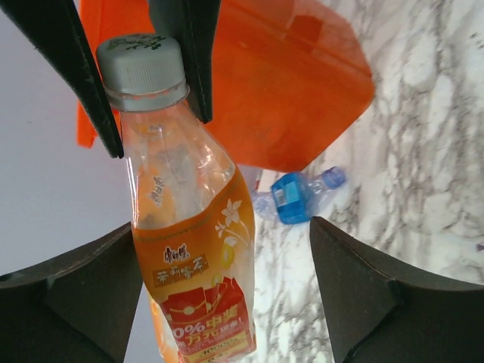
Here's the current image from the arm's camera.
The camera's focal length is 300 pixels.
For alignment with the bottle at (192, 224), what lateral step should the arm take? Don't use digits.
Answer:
left thirteen millimetres
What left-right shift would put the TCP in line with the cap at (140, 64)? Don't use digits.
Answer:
left twenty-seven millimetres
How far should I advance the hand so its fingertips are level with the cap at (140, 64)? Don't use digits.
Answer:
ten millimetres
